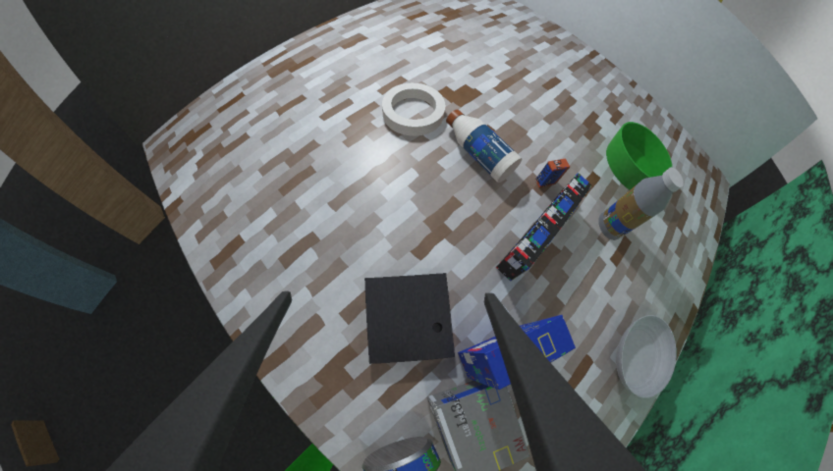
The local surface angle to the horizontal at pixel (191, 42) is 90°.
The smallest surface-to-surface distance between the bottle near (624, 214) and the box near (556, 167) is 94 millimeters.
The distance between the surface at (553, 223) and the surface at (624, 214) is 133 millimeters.
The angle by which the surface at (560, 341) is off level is 0°.
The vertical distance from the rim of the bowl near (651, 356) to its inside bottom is 33 millimeters.
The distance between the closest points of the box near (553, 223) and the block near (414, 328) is 74 millimeters.
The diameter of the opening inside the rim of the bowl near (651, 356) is 122 millimeters.
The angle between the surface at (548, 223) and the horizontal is 0°.
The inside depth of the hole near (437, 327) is 19 millimeters.
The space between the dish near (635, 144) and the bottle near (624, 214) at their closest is 72 millimeters.
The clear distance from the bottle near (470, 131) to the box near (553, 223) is 77 millimeters.
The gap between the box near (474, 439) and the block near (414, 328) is 39 millimeters.
